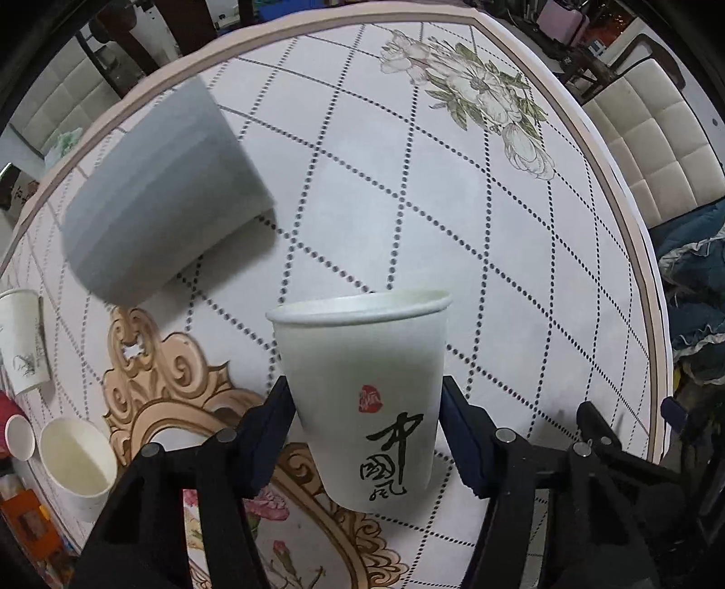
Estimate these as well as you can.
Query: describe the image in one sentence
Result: A black gripper is positioned around a white paper cup with Chinese characters on it, above a table with a patterned white cover.
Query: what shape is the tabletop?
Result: Round, with a curved edge
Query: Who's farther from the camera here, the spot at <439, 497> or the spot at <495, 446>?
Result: the spot at <439, 497>
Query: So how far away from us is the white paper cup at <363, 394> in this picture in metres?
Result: about 0.077 metres
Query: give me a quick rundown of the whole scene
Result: A wide-angle view looks down at a table with a white cover decorated with dotted lines, flowers and ornate brown scrollwork. A printed paper cup sits between the black gripper fingers, with a grey rounded object behind it and more cups at the left edge. Cream padded chairs and other clutter are visible around the table.
